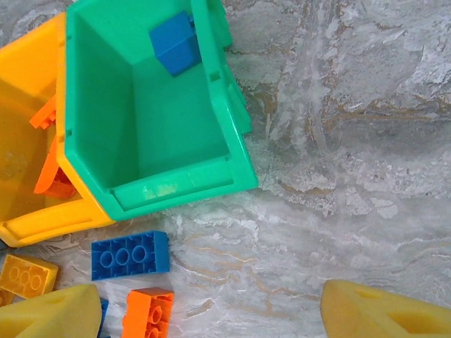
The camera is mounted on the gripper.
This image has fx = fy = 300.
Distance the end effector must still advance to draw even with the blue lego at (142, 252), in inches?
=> Roughly 4.9 in.
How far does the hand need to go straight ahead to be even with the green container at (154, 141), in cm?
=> It's 19.7 cm.
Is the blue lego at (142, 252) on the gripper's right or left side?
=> Easy: left.
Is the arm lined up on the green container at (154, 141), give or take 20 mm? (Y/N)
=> N.
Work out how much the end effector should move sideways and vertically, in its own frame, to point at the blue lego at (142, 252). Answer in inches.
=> It's 2.1 in to the left and 3.2 in down in the gripper's frame.
